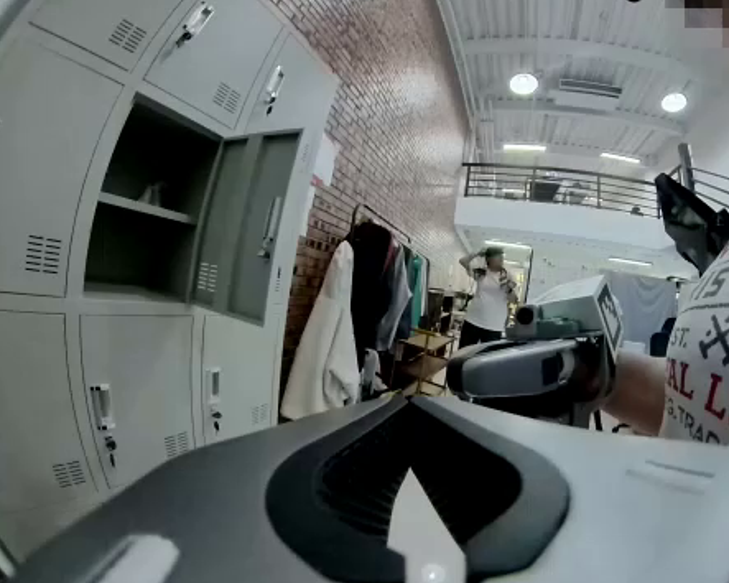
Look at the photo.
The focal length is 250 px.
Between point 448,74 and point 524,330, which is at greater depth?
point 448,74
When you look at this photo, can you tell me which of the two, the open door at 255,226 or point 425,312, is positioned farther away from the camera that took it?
point 425,312
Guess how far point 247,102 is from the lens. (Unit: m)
0.57
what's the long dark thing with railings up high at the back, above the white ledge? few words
a balcony railing
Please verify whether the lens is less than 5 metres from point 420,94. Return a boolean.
true
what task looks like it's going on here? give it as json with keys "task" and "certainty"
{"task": "possibly putting something in or taking something out of a locker", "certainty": "low"}
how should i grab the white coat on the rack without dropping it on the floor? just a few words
grip it firmly near the shoulders
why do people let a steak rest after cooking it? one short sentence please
resting helps the meat hold on to its juices when you cut it.
